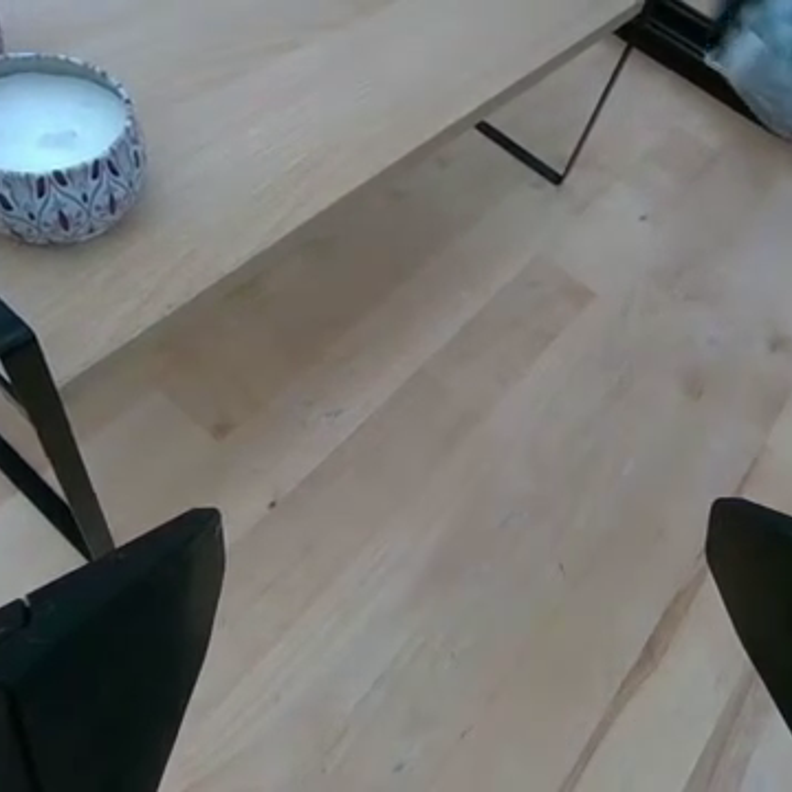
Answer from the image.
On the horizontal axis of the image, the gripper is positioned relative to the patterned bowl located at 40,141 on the right.
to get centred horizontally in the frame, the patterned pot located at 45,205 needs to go right.
